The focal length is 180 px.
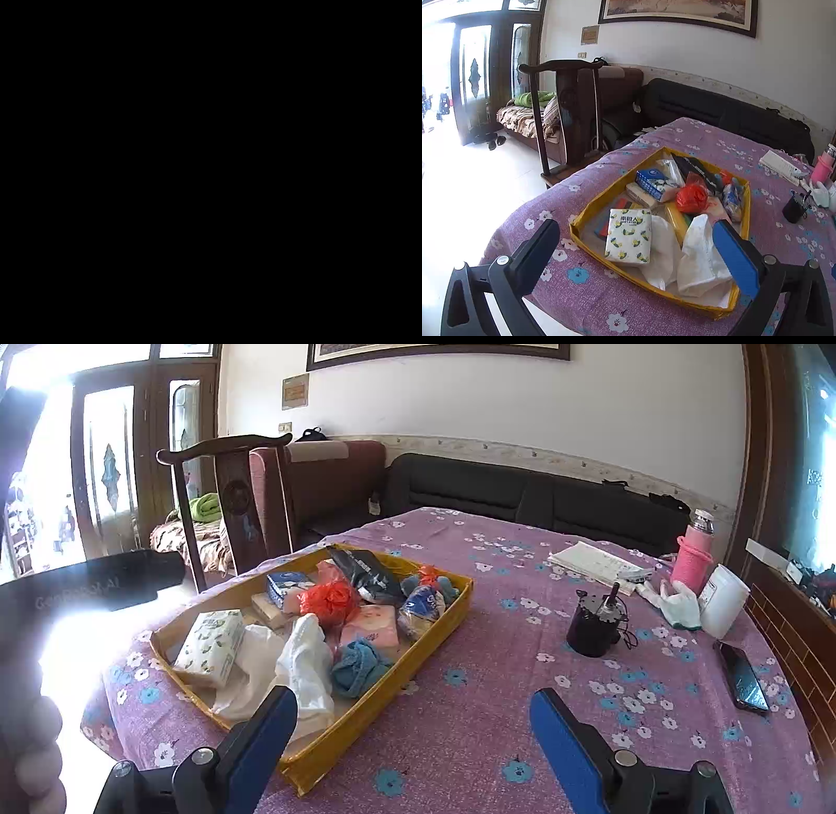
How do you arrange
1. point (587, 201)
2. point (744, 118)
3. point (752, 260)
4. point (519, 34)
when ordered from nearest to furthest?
point (752, 260) → point (587, 201) → point (744, 118) → point (519, 34)

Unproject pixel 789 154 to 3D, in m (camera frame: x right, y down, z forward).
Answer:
(1.429, -0.117, 1.133)

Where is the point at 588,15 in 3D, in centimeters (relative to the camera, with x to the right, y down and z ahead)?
(-60.9, -215.6, 183.7)

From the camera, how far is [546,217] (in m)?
0.25

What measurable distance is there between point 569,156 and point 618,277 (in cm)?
76.5

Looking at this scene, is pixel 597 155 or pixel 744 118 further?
pixel 744 118

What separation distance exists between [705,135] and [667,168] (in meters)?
0.40

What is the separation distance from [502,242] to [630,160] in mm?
331

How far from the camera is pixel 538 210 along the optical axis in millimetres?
263

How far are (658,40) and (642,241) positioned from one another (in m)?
2.09

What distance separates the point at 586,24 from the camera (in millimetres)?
1918

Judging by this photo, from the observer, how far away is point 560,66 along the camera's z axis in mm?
670

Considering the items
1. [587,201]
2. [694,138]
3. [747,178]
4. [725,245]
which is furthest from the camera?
[694,138]

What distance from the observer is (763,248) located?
0.781 feet

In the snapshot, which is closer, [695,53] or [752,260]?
[752,260]

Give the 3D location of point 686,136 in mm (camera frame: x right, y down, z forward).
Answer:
(212, -117, 638)

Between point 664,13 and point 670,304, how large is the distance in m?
2.27

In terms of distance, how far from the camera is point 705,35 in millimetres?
1354

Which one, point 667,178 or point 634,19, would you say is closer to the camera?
point 667,178

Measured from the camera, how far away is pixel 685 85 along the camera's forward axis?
163.5cm

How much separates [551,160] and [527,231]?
164.1cm

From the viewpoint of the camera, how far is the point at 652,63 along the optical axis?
70.46 inches

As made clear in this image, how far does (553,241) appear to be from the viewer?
0.10 metres
